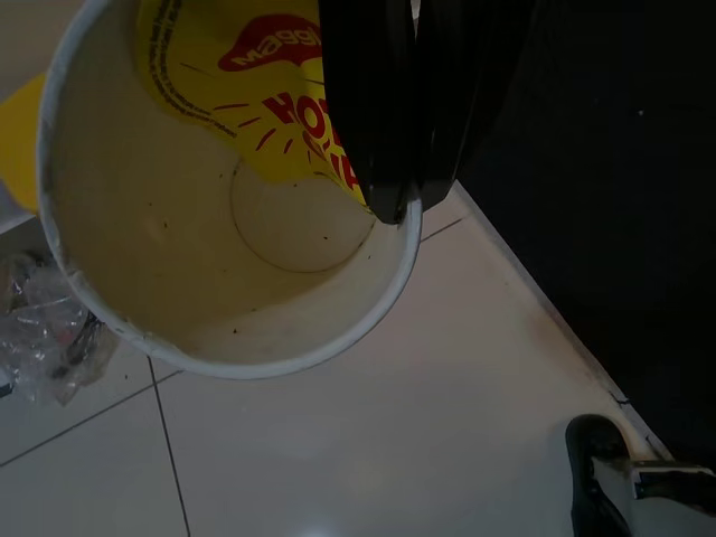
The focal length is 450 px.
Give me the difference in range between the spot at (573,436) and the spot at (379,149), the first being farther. about 47.5 centimeters
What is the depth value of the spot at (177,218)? about 14.3 centimeters
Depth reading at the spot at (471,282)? about 62.4 centimeters
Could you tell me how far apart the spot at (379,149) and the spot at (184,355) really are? about 6.1 centimeters
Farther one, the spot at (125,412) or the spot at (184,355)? the spot at (125,412)
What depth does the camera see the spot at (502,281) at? about 61.7 centimeters
